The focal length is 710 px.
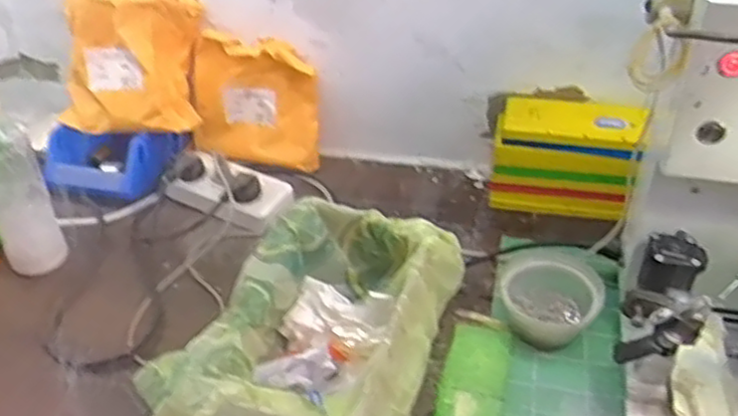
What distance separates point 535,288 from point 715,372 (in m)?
0.177

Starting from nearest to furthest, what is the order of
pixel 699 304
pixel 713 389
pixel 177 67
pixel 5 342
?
pixel 699 304 → pixel 713 389 → pixel 5 342 → pixel 177 67

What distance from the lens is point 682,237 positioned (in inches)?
25.93

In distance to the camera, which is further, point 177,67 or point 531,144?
point 177,67

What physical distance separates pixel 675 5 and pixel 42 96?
835 millimetres

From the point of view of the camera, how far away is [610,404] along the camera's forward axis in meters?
0.638

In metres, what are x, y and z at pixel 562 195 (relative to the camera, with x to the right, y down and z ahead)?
(0.226, -0.014, 0.830)

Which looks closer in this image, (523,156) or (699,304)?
(699,304)

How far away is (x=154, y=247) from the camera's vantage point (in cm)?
79.3

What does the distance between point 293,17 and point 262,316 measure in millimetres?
419

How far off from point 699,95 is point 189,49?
1.951 feet

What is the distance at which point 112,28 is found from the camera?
83.5cm

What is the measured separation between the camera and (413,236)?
671 mm

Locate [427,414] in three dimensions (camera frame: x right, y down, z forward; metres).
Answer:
(0.051, 0.180, 0.623)

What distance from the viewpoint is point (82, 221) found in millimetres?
845

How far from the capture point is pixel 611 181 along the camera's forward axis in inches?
31.52

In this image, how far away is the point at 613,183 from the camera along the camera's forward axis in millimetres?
801

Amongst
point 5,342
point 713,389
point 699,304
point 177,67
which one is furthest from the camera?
point 177,67

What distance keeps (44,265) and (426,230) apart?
0.426m

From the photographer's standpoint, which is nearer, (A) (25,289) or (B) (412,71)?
(A) (25,289)

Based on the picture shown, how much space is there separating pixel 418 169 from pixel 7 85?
58.8 centimetres

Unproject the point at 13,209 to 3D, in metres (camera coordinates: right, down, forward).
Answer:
(-0.376, 0.002, 0.752)

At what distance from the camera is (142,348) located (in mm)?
711
